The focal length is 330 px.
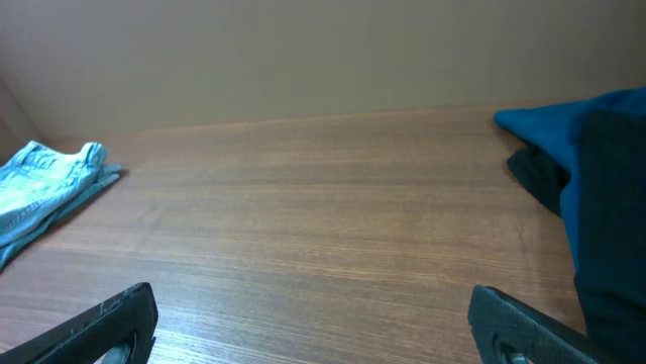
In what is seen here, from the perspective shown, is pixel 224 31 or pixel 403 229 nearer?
pixel 403 229

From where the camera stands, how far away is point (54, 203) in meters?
0.490

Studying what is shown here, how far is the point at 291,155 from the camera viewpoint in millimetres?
539

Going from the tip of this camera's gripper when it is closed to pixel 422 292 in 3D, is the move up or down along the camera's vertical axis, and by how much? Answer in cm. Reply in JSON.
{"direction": "down", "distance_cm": 6.3}

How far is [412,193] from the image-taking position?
0.402 metres

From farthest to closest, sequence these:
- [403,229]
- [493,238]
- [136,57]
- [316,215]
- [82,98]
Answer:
1. [82,98]
2. [136,57]
3. [316,215]
4. [403,229]
5. [493,238]

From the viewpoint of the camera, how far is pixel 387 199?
40.2cm

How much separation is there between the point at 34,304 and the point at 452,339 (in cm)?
43.9

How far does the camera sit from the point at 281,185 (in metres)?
0.473

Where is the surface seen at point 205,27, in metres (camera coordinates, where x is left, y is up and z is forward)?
(0.210, 0.280, 0.597)

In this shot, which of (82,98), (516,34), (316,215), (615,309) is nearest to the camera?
(615,309)

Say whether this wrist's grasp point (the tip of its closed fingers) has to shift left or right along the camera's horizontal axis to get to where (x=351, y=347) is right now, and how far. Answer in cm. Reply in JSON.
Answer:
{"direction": "right", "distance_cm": 2.6}

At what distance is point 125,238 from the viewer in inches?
17.19

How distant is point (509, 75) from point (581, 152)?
226mm

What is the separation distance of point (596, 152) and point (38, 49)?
3.355 ft

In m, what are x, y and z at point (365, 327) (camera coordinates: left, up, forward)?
(-0.038, -0.121, 0.271)

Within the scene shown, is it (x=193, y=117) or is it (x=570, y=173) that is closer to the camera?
(x=570, y=173)

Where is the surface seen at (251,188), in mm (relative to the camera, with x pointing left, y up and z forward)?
(99, -11, 479)

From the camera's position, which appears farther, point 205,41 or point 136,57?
point 136,57

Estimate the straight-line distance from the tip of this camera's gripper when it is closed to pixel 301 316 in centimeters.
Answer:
21.4

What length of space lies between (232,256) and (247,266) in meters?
0.027

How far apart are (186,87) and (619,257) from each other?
0.718m

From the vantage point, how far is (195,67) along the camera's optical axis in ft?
2.134

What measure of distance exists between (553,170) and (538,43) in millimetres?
246

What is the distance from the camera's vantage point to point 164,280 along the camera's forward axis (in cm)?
35.9

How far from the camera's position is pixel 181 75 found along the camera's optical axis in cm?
67.0

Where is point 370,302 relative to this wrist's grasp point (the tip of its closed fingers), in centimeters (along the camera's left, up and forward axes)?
(-4.5, -7.3, 19.4)
